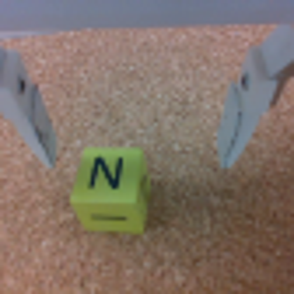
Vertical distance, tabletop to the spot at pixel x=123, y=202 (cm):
3
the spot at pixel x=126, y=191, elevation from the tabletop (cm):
3
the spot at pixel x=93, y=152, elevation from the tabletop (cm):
3
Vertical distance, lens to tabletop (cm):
19
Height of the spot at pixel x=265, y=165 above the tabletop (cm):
0
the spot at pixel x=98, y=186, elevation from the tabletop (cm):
3
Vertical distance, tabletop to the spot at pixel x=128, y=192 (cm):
3
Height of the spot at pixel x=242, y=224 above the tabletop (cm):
0
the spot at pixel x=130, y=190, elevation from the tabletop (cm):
3
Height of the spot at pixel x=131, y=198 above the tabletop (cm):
3
